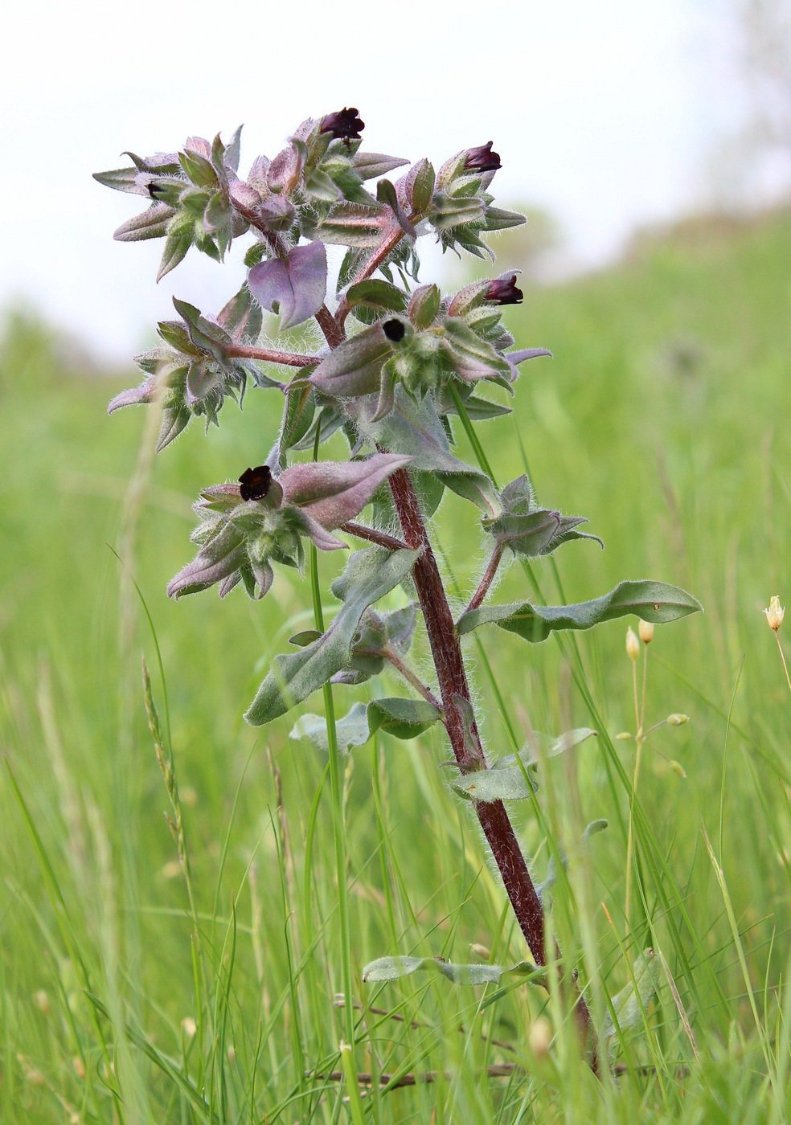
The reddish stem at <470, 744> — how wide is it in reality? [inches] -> 0.3in
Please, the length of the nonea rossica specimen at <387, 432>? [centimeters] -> 28.4cm
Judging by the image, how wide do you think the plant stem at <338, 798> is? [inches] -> 0.1in
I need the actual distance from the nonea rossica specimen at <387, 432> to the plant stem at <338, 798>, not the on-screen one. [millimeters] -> 106mm
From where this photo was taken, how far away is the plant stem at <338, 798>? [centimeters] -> 35.8cm
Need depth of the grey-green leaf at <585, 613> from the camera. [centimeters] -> 39.7cm
